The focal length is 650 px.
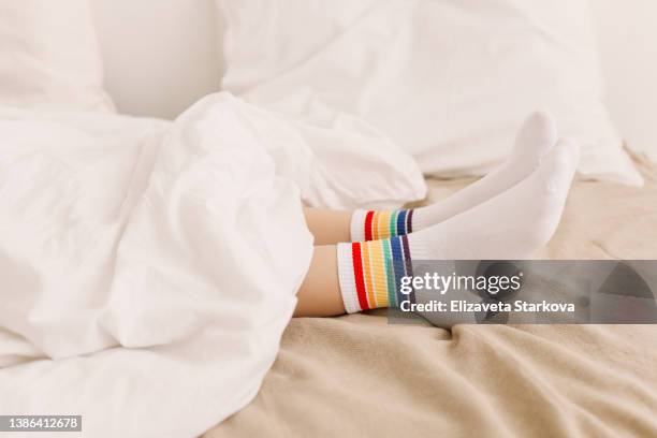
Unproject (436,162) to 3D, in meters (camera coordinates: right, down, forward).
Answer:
(0.19, -0.10, 1.16)

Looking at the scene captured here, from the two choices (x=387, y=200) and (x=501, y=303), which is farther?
(x=387, y=200)

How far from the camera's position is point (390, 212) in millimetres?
918

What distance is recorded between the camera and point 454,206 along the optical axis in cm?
90

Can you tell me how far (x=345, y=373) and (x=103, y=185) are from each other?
39 cm

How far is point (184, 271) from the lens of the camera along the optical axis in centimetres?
66

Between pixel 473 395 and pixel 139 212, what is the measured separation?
1.29 ft

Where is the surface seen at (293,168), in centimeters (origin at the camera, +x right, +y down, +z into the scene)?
(-5, -8, 95)

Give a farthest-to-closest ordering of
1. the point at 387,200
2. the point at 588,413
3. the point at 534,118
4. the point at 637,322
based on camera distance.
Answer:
the point at 387,200 → the point at 534,118 → the point at 637,322 → the point at 588,413

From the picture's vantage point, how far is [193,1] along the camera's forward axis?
4.43ft

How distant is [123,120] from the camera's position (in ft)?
3.61

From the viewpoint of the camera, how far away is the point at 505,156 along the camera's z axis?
3.75ft

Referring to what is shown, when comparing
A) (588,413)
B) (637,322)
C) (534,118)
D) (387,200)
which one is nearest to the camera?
(588,413)

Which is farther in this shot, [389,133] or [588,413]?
[389,133]

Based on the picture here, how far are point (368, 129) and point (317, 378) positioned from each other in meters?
0.58

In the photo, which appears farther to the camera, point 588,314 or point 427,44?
point 427,44

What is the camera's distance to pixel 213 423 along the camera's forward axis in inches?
23.2

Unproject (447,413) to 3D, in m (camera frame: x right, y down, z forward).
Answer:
(0.11, 0.17, 0.58)

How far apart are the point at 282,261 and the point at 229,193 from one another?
0.33ft

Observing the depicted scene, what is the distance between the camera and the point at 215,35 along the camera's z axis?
1374 millimetres

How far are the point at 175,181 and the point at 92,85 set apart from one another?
0.67 metres

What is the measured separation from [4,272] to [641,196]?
938 millimetres

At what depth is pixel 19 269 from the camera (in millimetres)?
660
